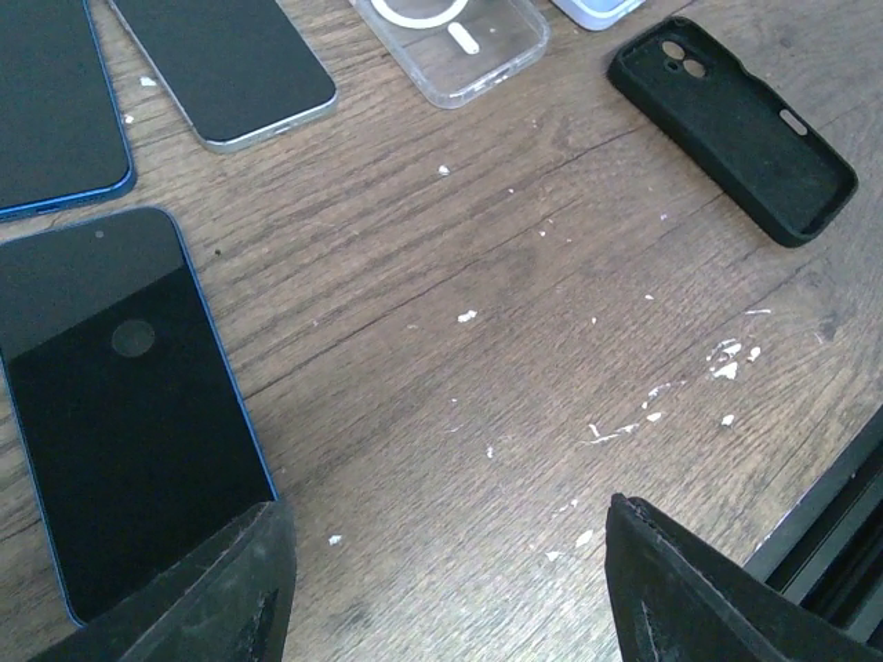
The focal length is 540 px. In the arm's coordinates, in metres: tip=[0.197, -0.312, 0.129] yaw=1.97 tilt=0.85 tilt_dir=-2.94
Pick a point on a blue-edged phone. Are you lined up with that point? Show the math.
Blue-edged phone: at (124, 414)
Where the gripper would land if it went straight down: (384, 546)
Error right in the image ≈ -0.096 m
Error up in the image ≈ 0.045 m
Image right, in the arm's axes = (cos(yaw), sin(yaw)) = (cos(1.97), sin(1.97)) = (-0.389, 0.921)
Image up, in the arm's axes = (-sin(yaw), cos(yaw)) = (-0.921, -0.389)
Move = error right × image right + error up × image up = -0.096 × (-0.389, 0.921) + 0.045 × (-0.921, -0.389) = (-0.004, -0.106) m
Goal = tip + move = (0.197, -0.312) + (-0.004, -0.106) = (0.193, -0.418) m
Length of the move = √((-0.004)² + (-0.106)²) = 0.106 m
Lined up (within 0.02 m)? 0.106 ≥ 0.02, so no
